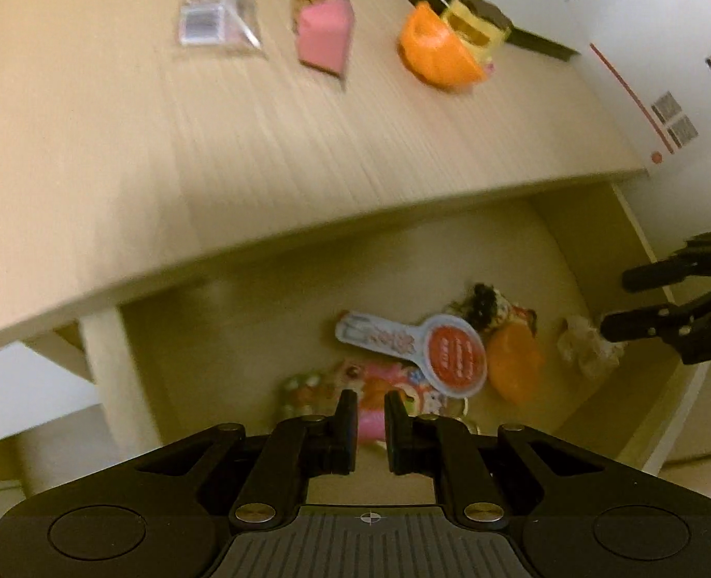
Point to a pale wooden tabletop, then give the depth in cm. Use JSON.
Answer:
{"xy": [212, 171], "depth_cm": 13.9}

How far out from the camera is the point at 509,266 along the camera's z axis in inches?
13.49

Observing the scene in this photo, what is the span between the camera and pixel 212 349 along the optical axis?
22.3 centimetres

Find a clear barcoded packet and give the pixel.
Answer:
[217, 11]

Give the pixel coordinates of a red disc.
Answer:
[435,351]

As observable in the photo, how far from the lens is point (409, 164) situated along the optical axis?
0.176 m

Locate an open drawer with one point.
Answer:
(622,296)

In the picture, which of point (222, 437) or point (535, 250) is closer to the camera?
point (222, 437)

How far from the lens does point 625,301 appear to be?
1.108ft

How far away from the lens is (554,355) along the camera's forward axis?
327mm

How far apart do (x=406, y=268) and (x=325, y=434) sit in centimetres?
20.8

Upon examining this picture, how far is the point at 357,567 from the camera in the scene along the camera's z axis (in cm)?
4.4

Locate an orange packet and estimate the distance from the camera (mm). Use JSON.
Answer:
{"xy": [515, 366], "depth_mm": 286}

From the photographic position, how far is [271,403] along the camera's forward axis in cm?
22.6

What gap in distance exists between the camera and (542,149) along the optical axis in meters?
0.233

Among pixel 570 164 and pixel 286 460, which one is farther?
pixel 570 164

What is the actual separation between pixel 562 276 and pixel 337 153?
313mm

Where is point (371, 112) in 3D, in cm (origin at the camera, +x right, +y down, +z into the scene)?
(0.7, -9.0, 18.2)

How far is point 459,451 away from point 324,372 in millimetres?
168

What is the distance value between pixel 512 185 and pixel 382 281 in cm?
12.1

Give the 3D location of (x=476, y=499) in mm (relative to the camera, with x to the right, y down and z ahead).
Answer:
(22, 38, 59)

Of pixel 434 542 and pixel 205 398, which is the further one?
pixel 205 398

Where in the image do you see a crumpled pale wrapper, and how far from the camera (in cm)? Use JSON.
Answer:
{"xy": [588, 345], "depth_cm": 32.3}
